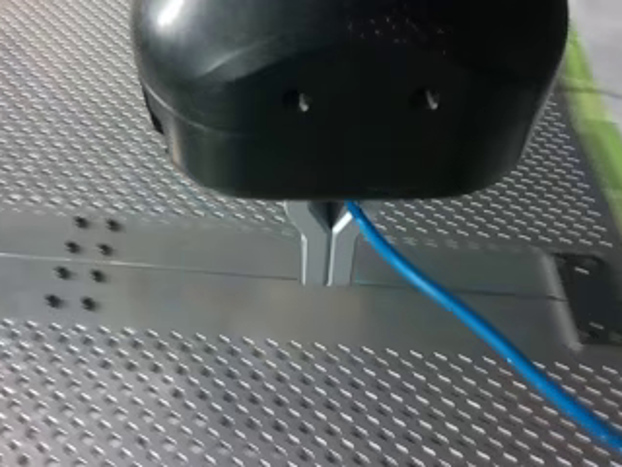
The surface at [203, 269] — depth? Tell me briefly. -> Maybe 0.532 m.
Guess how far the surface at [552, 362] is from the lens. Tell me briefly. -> Depth: 0.499 m.
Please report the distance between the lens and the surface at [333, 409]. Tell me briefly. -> Estimated at 0.458 m.
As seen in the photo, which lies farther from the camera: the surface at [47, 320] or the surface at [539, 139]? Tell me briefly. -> The surface at [539, 139] is deeper.
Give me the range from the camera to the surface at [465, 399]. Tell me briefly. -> 0.470 m, roughly.
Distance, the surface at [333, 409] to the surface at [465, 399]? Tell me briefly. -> Just about 0.105 m.
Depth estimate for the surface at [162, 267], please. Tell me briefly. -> Around 0.529 m.
